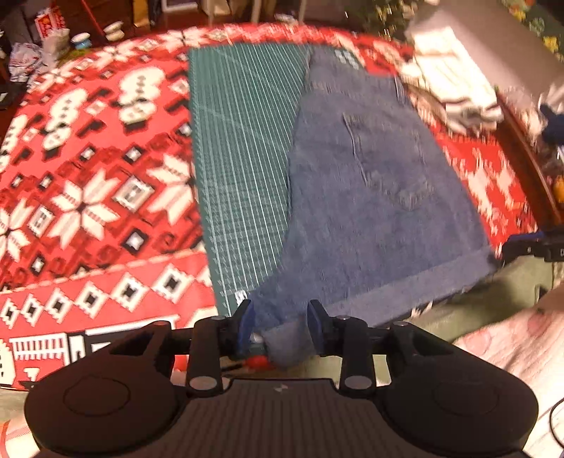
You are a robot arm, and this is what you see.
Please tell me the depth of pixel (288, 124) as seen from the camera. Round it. Around 0.30 m.
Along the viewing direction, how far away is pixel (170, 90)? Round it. Around 0.29 m.
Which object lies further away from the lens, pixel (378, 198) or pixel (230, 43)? Pixel (230, 43).
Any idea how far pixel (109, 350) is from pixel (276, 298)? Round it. Around 0.17 m.
